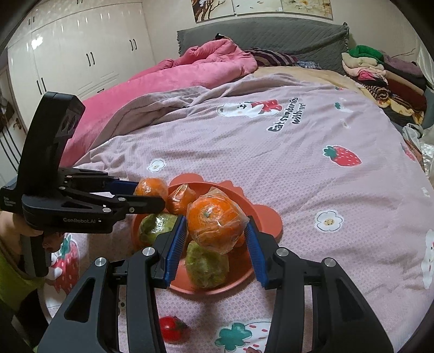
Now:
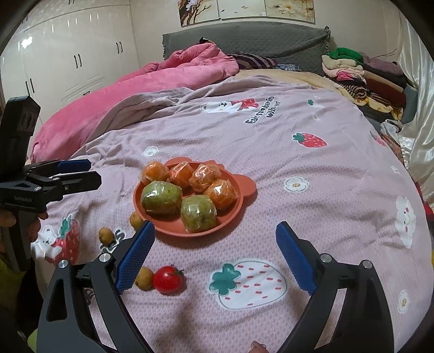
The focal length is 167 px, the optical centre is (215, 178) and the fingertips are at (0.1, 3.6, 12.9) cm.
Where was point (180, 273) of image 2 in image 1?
[183, 325]
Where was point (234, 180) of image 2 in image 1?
[255, 213]
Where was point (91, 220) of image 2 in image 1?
[89, 246]
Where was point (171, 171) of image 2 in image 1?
[171, 196]
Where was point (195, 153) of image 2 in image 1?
[209, 170]
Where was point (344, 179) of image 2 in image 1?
[380, 210]
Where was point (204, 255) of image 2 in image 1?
[212, 310]
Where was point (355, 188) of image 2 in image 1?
[390, 224]
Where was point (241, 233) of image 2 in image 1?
[259, 288]
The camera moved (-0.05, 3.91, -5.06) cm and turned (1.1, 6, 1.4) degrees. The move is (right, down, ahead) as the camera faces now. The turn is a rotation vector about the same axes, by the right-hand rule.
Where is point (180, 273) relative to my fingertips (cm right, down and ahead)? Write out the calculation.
In image 1: (183, 325)
Lens distortion: too large to triangulate
Depth ≈ 15.0 cm
Right of the camera ≈ -3.5 cm
Down from the camera ≈ 9.7 cm
Offset = (right, down, depth) - fingertips = (-3.5, 9.7, 15.0) - (0.1, 3.6, 12.9) = (-3.6, 6.1, 2.1) cm
If I closed now, would that point be between the fingertips? no
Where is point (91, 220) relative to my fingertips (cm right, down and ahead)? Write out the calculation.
In image 1: (89, 246)
Lens distortion: too large to triangulate
Depth ≈ 20.5 cm
Right of the camera ≈ -19.6 cm
Down from the camera ≈ 6.5 cm
Offset = (right, down, depth) - fingertips = (-19.6, 6.5, 20.5) - (0.1, 3.6, 12.9) = (-19.7, 2.9, 7.6) cm
If I closed now, would that point be between the fingertips? no
